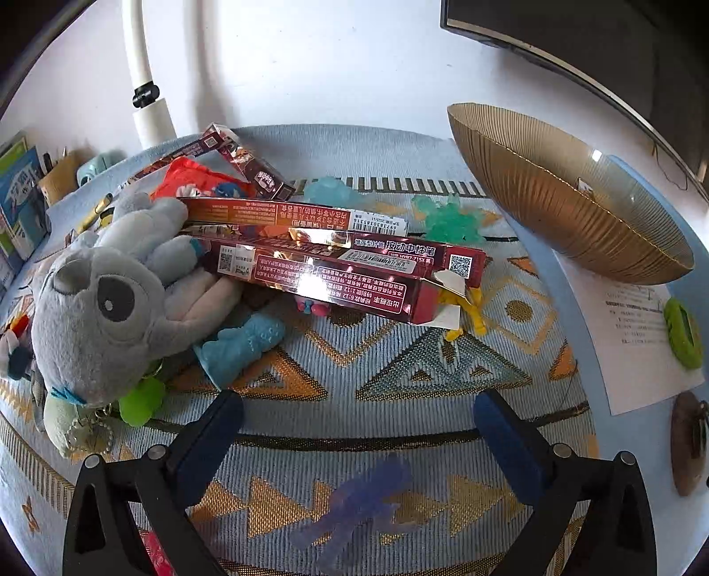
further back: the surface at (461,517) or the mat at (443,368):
the mat at (443,368)
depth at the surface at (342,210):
15 cm
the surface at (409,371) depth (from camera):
12 cm
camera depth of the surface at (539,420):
10 cm
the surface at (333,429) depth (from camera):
10 cm
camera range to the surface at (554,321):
13 cm
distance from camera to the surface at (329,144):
26 cm
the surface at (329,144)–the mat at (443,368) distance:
26 cm
